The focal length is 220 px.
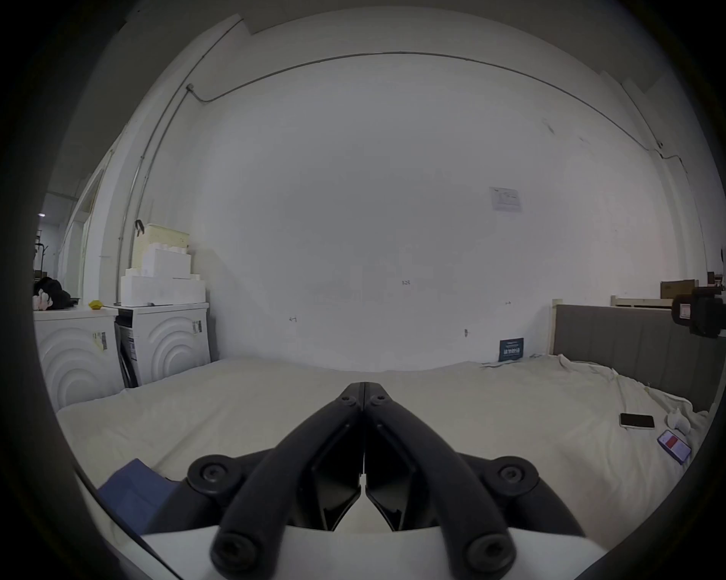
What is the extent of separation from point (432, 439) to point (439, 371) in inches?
42.11

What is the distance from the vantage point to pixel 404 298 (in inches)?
44.57

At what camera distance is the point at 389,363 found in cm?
112.3

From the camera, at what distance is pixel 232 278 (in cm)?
126.3

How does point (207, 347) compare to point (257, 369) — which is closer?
point (257, 369)

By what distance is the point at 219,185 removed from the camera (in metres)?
1.307

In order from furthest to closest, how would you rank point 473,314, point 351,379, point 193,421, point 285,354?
1. point 285,354
2. point 473,314
3. point 351,379
4. point 193,421

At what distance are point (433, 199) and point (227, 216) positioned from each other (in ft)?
4.524

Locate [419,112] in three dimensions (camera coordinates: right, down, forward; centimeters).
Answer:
(39.3, -123.1, 113.3)

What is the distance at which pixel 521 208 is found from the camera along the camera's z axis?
1.057 metres

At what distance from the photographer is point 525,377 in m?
0.732

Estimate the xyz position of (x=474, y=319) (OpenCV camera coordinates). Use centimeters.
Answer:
(61.9, 16.2, 108.6)

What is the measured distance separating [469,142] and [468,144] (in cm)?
2.1

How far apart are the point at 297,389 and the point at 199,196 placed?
1691mm

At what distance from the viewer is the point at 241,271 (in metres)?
1.253

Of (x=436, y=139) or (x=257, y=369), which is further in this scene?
(x=436, y=139)

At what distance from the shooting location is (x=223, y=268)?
1.275 m

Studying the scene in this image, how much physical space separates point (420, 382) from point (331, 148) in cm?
143.5

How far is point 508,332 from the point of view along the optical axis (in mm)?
1057

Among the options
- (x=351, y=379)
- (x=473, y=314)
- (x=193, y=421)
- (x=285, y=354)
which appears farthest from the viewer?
(x=285, y=354)

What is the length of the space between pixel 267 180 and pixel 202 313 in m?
0.971

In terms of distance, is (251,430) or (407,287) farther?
(407,287)

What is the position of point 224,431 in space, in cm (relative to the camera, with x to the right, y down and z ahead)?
(-39.0, 39.8, 43.9)
